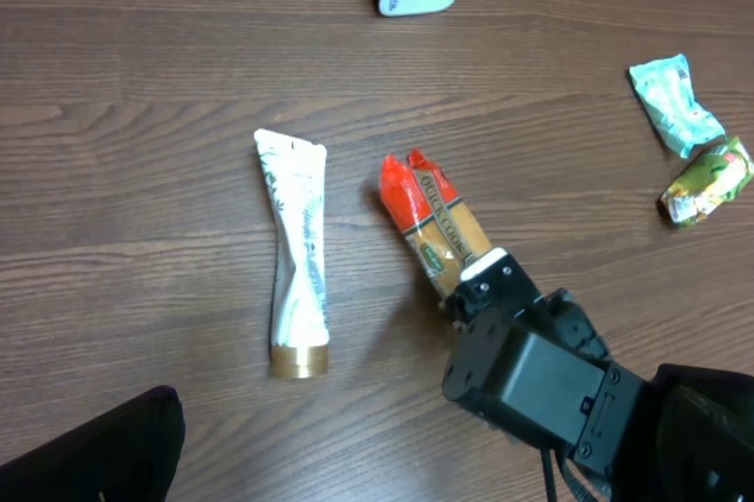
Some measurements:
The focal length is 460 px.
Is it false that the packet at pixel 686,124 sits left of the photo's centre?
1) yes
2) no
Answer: 1
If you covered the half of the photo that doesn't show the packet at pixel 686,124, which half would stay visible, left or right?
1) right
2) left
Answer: 1
